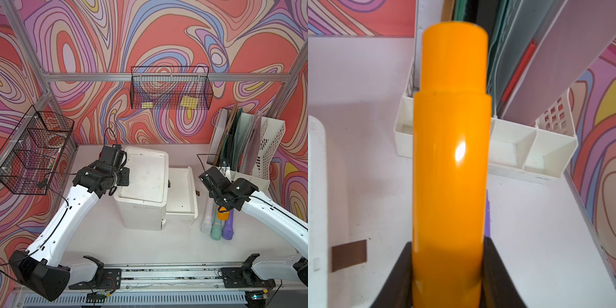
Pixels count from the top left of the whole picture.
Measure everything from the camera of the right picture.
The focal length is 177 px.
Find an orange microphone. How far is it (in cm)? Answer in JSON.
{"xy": [450, 156], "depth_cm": 6.9}
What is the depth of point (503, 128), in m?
0.327
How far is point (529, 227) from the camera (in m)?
0.344
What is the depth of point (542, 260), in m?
0.326
